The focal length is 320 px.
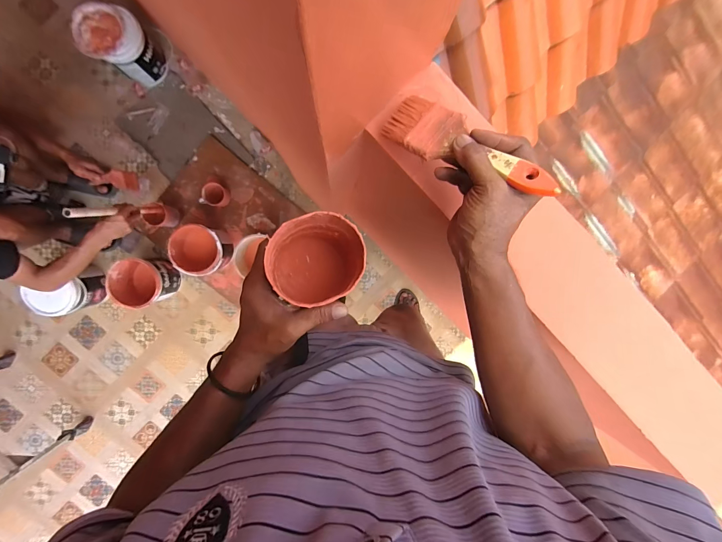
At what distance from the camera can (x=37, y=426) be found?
1.315 metres

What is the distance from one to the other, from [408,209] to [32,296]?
54.92 inches

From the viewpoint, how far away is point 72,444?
1.365 m

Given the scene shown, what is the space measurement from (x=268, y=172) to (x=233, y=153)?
16.1cm

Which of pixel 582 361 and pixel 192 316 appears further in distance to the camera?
pixel 192 316

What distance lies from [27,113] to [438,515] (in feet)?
6.020

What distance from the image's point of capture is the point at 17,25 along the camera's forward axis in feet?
3.926

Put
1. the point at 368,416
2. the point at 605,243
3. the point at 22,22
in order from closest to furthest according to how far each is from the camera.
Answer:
the point at 368,416 → the point at 22,22 → the point at 605,243

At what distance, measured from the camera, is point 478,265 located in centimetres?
33.0

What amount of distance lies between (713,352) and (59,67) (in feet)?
12.097

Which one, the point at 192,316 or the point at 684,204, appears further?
the point at 684,204

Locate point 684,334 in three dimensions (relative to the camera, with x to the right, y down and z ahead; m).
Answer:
(2.009, 0.395, 1.956)

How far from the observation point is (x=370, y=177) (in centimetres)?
132.3

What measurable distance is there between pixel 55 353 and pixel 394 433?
5.490 feet

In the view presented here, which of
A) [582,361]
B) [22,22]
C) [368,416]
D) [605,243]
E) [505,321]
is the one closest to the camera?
[368,416]

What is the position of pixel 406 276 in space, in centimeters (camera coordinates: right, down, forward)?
(20.4, 2.3, 142.0)

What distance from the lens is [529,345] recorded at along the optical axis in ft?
1.093

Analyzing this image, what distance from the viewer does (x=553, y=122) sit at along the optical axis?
5.226 ft

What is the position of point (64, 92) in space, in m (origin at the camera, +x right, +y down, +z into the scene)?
(-1.158, -0.696, 1.231)

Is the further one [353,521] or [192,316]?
[192,316]

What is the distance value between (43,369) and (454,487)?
1.772m

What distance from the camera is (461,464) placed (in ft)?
0.719

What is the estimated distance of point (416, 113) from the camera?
0.364 metres
